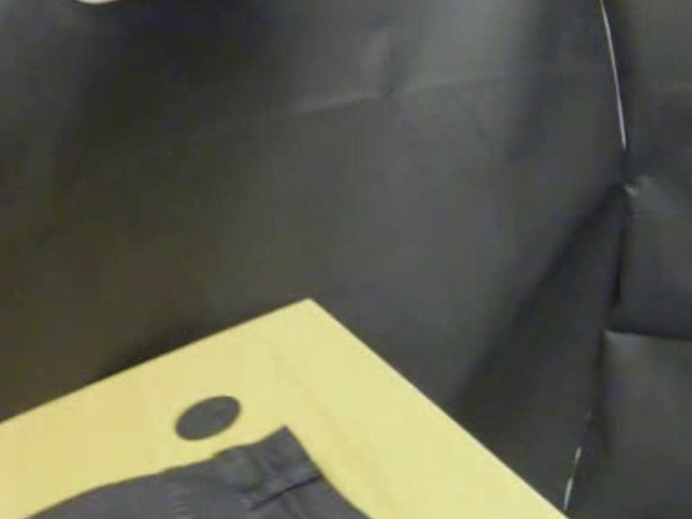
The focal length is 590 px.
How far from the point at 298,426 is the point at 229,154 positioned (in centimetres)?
27.6

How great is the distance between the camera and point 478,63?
539 mm

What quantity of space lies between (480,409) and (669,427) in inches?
10.43

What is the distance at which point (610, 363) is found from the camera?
0.68 metres

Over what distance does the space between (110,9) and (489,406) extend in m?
0.61

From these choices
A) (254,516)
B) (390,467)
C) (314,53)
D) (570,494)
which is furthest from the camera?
(570,494)

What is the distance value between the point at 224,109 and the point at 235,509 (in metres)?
0.37

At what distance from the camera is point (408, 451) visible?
12.89 inches

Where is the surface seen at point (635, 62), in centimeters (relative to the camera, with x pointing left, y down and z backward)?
(-30.2, -25.9, -53.9)

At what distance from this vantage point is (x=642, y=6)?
19.90 inches

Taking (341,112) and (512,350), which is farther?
(512,350)

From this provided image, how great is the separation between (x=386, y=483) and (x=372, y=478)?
0.034 ft

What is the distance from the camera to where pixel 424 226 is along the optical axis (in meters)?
0.57

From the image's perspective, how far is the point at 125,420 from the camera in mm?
435

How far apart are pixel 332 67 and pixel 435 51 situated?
10.2 cm

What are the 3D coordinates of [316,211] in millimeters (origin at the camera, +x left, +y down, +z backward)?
(28, -52, -546)

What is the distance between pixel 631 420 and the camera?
26.49 inches

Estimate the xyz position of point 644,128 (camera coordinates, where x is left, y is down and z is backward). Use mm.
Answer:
(-318, -178, -562)

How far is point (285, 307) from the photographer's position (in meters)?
0.57

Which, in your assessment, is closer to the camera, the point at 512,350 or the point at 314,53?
the point at 314,53

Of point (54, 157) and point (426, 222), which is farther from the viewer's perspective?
point (426, 222)

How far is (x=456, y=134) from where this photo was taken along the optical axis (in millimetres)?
553

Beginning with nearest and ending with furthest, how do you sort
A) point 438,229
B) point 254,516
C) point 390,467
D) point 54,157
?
point 254,516 < point 390,467 < point 54,157 < point 438,229
